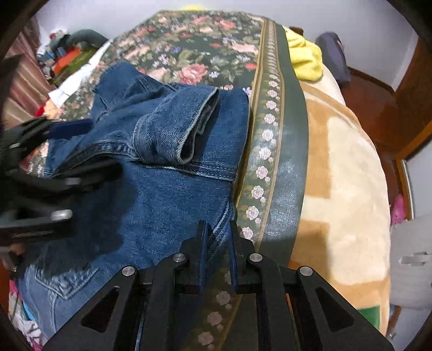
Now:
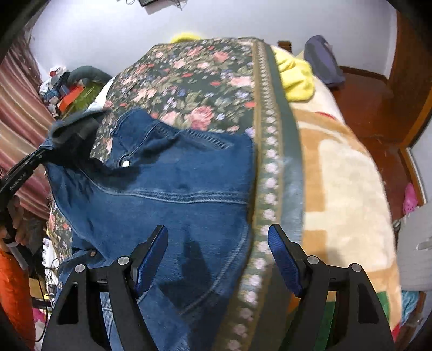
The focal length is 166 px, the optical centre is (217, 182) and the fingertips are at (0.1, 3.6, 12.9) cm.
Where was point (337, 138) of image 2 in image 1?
[347, 121]
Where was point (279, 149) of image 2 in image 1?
[280, 117]
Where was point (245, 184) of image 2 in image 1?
[231, 152]
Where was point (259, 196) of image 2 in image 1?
[249, 168]
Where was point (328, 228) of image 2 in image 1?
[331, 220]
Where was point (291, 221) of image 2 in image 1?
[285, 205]
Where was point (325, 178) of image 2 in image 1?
[333, 159]
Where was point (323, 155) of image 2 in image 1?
[333, 133]
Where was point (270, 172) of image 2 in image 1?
[266, 141]
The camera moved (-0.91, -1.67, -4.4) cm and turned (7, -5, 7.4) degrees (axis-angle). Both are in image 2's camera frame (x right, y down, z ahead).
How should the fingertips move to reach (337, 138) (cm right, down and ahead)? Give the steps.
Match in image 1: (347, 121)
Lens distortion: too large to triangulate
Depth by eye ≈ 19.2 cm
Right of the camera ≈ 17.9 cm
Down from the camera ≈ -6.5 cm
Offset = (right, down, depth) - fingertips = (17.9, -6.5, 19.2) - (0.1, 3.6, 12.9) = (17.8, -10.1, 6.3) cm
Is that point where the fingertips would close? no
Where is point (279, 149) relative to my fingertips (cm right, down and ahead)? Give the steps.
Match in image 1: (280, 117)
Lens distortion: too large to triangulate
Depth by eye ≈ 19.6 cm
Right of the camera ≈ 7.9 cm
Down from the camera ≈ -4.1 cm
Offset = (right, down, depth) - fingertips = (7.9, -4.1, 19.6) - (0.1, 3.6, 12.9) = (7.8, -7.7, 6.7) cm
Is that point where the fingertips would close? no
